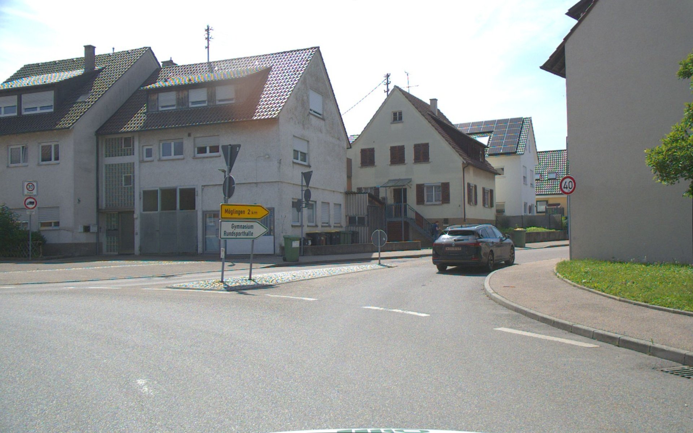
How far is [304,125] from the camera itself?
30.6 metres

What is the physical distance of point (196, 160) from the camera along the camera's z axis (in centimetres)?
2933

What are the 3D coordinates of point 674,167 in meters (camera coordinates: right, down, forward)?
(5.92, -0.80, 10.71)

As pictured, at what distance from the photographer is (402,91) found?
41.1 meters

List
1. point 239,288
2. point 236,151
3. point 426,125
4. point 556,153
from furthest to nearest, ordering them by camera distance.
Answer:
point 556,153 > point 426,125 > point 236,151 > point 239,288

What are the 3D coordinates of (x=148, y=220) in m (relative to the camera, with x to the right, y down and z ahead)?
(-10.60, 0.37, 30.30)

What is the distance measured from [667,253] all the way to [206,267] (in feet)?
52.3

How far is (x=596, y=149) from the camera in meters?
18.8

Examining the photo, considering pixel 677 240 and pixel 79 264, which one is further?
pixel 79 264

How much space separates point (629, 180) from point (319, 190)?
58.2 feet

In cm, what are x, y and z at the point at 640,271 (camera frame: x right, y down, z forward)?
(690, 133, 1396)

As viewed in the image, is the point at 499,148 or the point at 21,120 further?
the point at 499,148

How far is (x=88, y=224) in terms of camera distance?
30.1 metres

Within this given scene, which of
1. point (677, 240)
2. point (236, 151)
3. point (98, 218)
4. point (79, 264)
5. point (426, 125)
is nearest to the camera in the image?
point (677, 240)

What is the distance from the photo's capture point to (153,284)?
16.1 m

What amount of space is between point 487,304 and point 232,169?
19438mm

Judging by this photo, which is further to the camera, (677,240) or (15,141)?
(15,141)

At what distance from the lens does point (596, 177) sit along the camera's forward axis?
18.8 metres

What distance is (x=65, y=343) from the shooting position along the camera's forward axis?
24.2 ft

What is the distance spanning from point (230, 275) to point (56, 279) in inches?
207

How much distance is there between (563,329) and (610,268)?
660 cm

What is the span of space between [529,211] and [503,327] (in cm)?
4407

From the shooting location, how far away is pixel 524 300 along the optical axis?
445 inches
